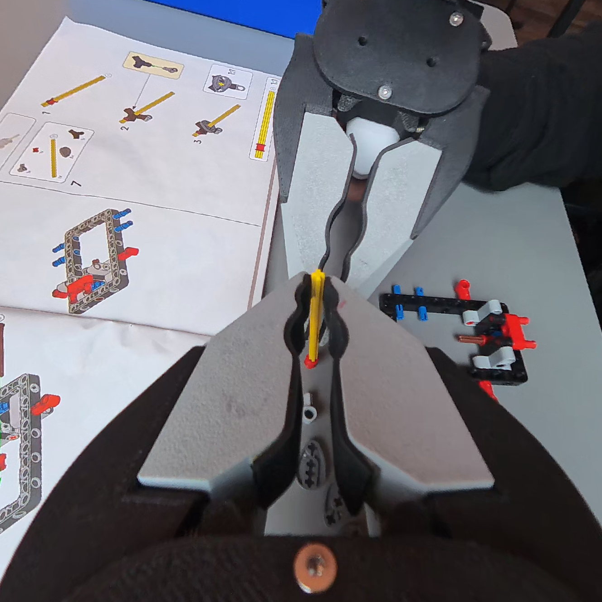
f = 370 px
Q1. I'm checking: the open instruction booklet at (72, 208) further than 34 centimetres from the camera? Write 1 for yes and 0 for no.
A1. 0

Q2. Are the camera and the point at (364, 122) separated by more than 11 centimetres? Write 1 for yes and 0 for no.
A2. 1

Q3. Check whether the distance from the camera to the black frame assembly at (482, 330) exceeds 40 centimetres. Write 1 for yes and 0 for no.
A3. 0

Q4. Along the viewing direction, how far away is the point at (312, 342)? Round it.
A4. Around 17 centimetres

